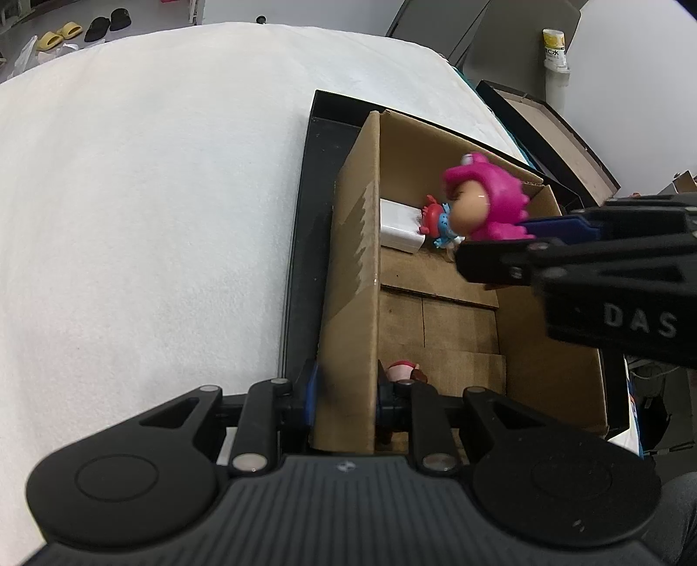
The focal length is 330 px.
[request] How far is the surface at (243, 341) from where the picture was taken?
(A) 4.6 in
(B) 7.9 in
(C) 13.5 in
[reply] B
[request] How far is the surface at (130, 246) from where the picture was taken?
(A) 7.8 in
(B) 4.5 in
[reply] A
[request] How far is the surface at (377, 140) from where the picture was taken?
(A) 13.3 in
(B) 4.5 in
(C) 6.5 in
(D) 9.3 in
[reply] C
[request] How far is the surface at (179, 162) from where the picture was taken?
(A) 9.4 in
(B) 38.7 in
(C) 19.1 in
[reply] A
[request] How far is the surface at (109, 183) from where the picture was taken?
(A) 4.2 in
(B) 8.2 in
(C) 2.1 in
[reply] B
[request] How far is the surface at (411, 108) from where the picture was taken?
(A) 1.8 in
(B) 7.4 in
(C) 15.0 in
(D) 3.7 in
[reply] C
